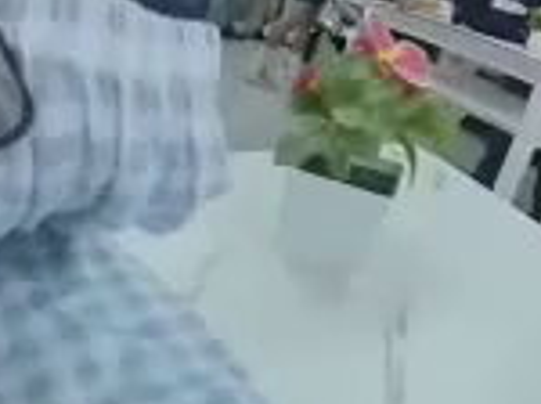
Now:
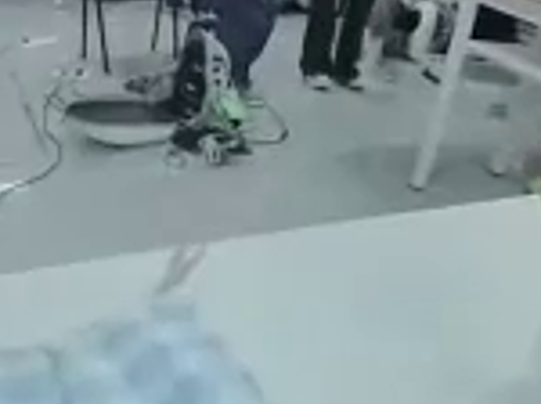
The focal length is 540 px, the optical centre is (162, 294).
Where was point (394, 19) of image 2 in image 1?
[309, 40]
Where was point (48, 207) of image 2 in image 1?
out of view
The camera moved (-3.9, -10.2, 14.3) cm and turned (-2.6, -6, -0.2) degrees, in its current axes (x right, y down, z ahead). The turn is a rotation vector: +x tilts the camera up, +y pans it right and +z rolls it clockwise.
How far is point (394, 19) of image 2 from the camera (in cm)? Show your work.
In image 1: (309, 40)
Lens distortion: too large to triangulate
Depth by eye ≈ 320.9 cm
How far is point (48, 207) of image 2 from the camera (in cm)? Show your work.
In image 1: out of view, so can't triangulate
Depth by eye ≈ 176.3 cm
